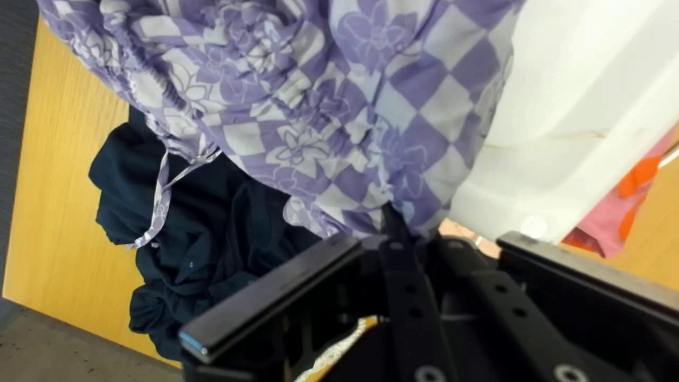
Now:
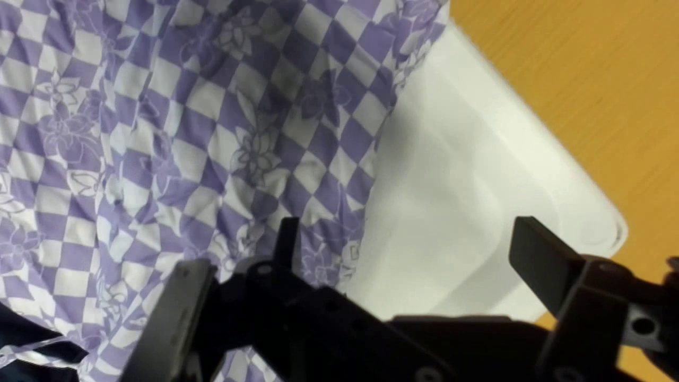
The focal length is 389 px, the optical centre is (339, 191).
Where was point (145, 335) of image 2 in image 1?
on the gripper
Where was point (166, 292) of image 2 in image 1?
on the gripper
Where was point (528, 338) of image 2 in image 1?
on the gripper
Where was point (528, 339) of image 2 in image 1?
on the gripper
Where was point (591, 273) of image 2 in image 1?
on the gripper
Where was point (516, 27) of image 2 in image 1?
out of view
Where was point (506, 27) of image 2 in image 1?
out of view
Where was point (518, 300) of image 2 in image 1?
out of view
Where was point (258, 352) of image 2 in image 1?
on the gripper
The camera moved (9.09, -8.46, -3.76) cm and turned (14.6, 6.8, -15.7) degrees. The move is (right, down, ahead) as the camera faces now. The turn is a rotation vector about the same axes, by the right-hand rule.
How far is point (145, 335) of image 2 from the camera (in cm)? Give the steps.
In image 1: it moves with the camera, so can't triangulate
Depth ≈ 8.5 cm
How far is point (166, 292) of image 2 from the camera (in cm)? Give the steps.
In image 1: it moves with the camera, so can't triangulate
Depth ≈ 10.0 cm
